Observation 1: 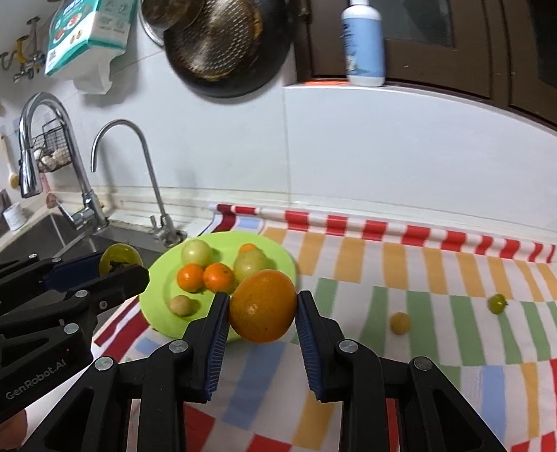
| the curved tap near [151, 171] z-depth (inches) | 15.8 |
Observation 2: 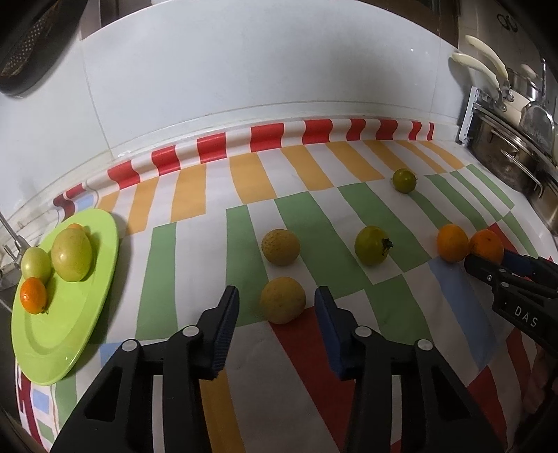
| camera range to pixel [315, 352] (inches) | 4.5 |
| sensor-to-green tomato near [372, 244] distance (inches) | 5.5 |
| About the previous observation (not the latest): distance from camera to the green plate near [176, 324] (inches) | 10.8 |
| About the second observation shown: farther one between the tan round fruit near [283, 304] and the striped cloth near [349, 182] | striped cloth |
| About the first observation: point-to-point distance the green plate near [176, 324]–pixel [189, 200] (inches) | 12.1 |
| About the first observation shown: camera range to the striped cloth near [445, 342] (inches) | 9.2 |
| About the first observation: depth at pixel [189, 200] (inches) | 20.5 |
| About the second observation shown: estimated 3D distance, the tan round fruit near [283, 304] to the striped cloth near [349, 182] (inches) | 6.6 |
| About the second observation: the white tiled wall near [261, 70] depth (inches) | 8.5 |
